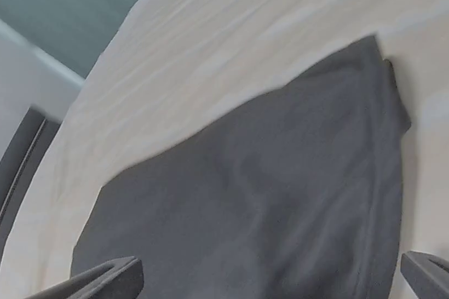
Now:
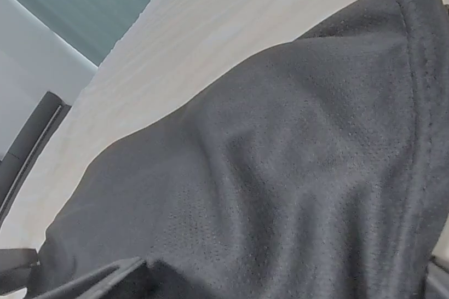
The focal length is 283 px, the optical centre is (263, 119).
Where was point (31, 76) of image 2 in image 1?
[13, 92]
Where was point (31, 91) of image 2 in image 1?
[14, 106]
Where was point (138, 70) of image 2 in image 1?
[132, 92]
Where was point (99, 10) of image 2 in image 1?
[77, 23]
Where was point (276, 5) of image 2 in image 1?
[260, 39]
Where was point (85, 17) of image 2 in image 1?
[63, 31]
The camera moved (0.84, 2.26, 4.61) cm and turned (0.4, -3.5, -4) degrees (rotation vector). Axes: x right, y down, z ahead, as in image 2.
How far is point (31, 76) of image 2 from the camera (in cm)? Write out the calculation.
Match in image 1: (13, 92)
Lens distortion: too large to triangulate
Depth: about 192.2 cm
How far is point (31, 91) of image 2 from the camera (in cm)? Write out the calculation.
Match in image 1: (14, 106)
Lens distortion: too large to triangulate
Depth: about 191.8 cm
